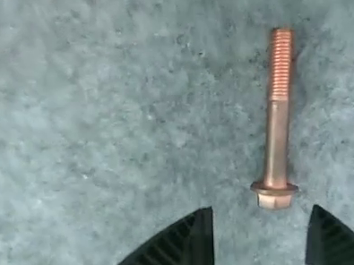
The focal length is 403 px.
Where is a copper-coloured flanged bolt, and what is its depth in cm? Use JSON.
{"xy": [276, 113], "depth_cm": 17.0}
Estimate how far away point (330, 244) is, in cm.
10.4
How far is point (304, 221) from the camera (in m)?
0.188
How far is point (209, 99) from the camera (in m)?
0.175
